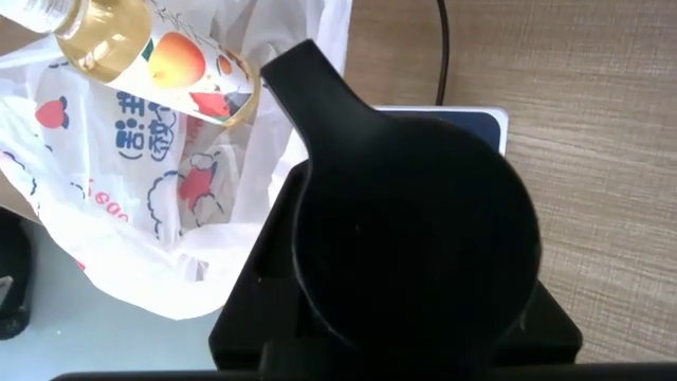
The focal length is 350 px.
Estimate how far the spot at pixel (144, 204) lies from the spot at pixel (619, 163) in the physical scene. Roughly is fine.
39 centimetres
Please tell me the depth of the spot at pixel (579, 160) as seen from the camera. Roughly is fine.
22 centimetres
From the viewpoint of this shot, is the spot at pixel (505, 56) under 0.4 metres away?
yes
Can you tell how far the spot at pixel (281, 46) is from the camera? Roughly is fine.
33 centimetres
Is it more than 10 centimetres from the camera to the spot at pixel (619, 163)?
yes
